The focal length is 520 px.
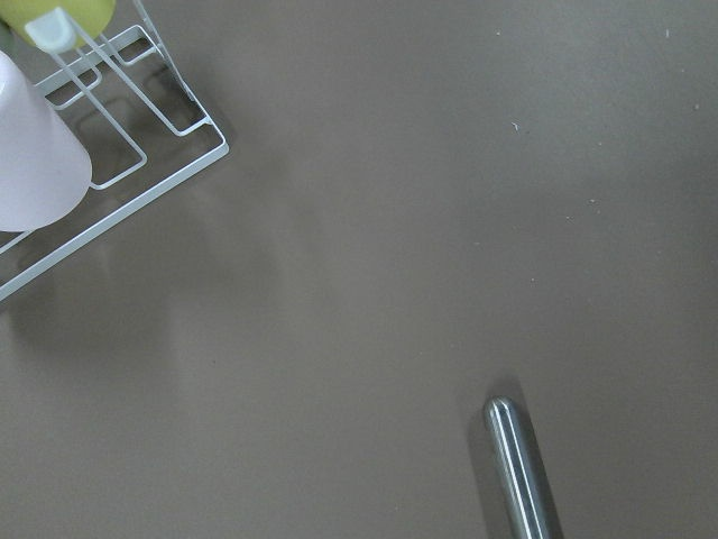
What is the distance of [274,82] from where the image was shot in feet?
1.386

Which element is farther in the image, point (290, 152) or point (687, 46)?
point (687, 46)

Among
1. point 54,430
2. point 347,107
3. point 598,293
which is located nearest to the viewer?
point 54,430

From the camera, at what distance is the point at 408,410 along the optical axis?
367 millimetres

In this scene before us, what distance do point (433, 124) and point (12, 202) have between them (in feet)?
0.963

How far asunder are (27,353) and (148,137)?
7.13 inches

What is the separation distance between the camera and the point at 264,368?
37.0cm

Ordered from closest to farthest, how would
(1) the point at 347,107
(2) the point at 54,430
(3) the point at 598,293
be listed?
(2) the point at 54,430 < (3) the point at 598,293 < (1) the point at 347,107

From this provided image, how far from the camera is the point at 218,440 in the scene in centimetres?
35.8

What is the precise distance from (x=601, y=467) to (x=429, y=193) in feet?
0.759

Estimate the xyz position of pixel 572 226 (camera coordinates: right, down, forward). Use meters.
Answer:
(0.164, -0.036, 0.402)

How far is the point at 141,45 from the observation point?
1.392 feet

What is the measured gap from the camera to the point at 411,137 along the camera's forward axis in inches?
16.33

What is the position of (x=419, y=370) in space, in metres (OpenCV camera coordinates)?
(0.042, 0.070, 0.373)

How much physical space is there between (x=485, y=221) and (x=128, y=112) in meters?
0.292

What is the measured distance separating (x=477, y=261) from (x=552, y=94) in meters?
0.157

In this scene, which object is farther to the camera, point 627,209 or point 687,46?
point 687,46

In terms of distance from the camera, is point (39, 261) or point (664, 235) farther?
point (664, 235)

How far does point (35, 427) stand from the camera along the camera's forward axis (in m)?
0.357

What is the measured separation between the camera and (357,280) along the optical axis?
38.7cm

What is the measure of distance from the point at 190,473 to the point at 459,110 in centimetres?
33.7

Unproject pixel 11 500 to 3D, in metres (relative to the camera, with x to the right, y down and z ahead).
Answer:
(-0.232, 0.152, 0.346)

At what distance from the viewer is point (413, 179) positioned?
0.407m
